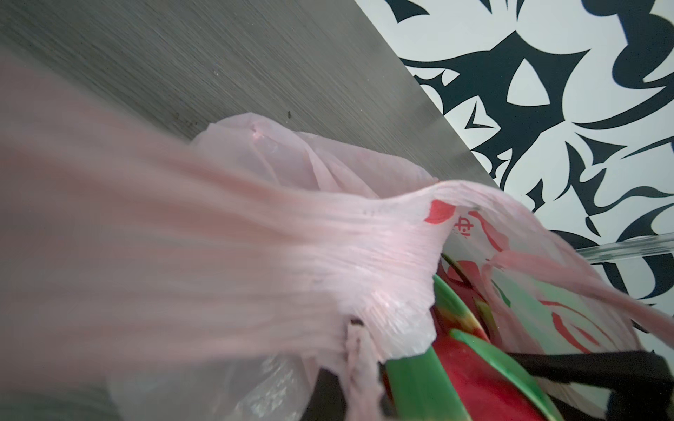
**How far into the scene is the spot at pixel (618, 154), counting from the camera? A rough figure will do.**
22 inches.

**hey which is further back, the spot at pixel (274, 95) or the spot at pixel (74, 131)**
The spot at pixel (274, 95).

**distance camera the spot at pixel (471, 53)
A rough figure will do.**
19 inches.

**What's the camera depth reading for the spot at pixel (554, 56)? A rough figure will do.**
18 inches.

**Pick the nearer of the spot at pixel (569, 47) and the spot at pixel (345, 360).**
The spot at pixel (345, 360).

